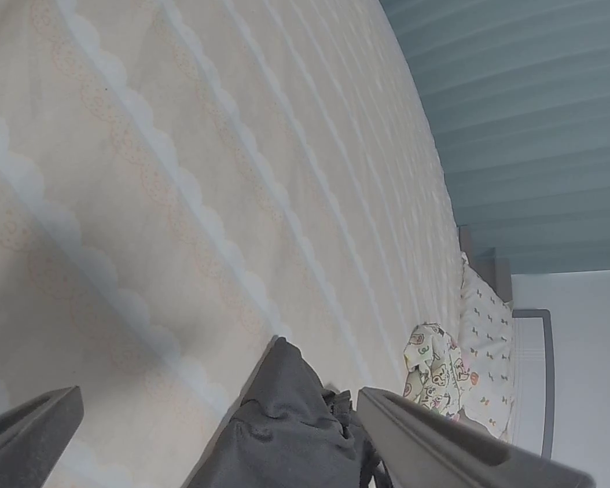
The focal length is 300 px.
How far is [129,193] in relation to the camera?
0.141m

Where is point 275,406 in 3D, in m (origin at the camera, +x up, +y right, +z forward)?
(-0.120, -0.017, 0.207)

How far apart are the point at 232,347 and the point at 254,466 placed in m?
0.093

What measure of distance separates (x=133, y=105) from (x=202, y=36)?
98mm

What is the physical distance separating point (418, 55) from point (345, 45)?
1012 millimetres

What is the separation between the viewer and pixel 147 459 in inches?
5.23

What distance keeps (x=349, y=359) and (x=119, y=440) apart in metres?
0.276

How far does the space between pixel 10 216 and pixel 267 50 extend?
26.9 cm

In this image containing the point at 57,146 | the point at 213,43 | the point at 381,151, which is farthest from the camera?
the point at 381,151

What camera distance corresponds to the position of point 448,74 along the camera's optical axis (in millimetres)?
1235

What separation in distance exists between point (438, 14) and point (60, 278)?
5.066ft

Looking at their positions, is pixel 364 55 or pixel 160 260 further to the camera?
pixel 364 55

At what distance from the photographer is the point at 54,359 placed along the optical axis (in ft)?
0.325

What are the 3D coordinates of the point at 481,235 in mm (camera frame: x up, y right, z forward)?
(53, 1058, 1756)

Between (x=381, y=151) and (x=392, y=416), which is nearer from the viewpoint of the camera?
(x=392, y=416)

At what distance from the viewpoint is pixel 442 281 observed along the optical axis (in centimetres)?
91.7

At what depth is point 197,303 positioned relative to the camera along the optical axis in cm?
17.4

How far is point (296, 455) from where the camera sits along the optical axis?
222 mm

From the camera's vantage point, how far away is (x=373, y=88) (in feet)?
1.809

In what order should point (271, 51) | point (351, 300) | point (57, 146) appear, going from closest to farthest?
point (57, 146) → point (271, 51) → point (351, 300)

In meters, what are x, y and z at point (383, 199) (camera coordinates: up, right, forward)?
(0.070, 0.128, 0.492)

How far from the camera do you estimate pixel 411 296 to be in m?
0.598

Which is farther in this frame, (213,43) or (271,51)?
(271,51)
